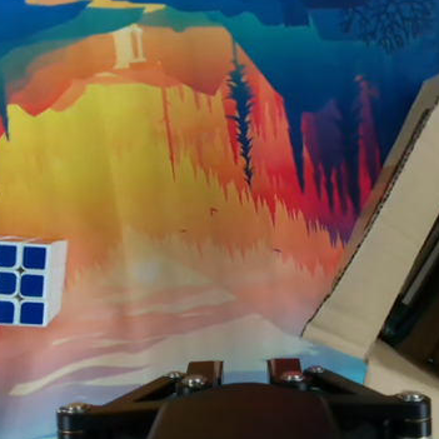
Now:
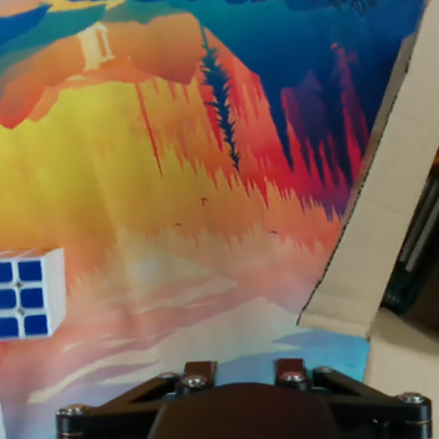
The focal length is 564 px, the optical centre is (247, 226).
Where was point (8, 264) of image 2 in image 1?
[13, 247]
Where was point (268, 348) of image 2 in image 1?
[256, 366]
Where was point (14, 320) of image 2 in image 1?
[11, 305]
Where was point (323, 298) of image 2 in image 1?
[328, 312]
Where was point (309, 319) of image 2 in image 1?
[312, 332]
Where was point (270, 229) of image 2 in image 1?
[274, 247]
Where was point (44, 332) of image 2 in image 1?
[39, 321]
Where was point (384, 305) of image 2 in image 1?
[380, 334]
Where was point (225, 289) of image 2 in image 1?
[222, 301]
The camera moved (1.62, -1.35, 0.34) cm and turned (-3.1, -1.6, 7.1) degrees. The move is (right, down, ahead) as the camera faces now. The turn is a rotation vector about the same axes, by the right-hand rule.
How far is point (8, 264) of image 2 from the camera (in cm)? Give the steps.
Match in image 1: (13, 247)
Lens distortion: small
Corrected for the turn = (13, 247) rotated by (3.1, 1.6, -7.1) degrees = (34, 244)
Parallax in x = 34 - 8 = 26 px
Pixels from centre = 34 - 247 = -213 px
Depth = (focal length * move right - pixels from centre * move ahead) / parallax = (564 * 1.62 - (-213) * 0.34) / 26 = (913.68 - (-72.42)) / 26 = 986.1 / 26 = 37.9 cm
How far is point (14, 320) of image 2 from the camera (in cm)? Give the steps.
Match in image 1: (11, 305)
Lens distortion: small
Corrected for the turn = (11, 305) rotated by (3.1, 1.6, -7.1) degrees = (40, 300)
Parallax in x = 40 - 14 = 26 px
Pixels from centre = 40 - 247 = -207 px
Depth = (focal length * move right - pixels from centre * move ahead) / parallax = (564 * 1.62 - (-207) * 0.34) / 26 = (913.68 - (-70.38)) / 26 = 984.06 / 26 = 37.8 cm
